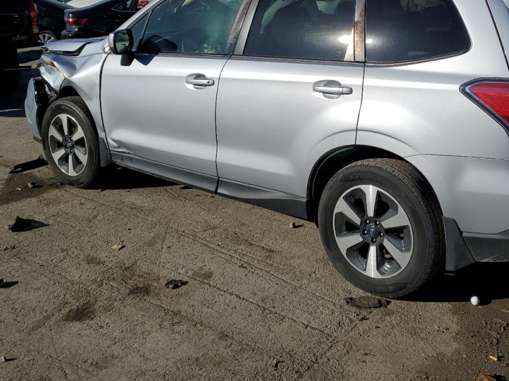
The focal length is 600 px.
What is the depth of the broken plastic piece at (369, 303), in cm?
341.8
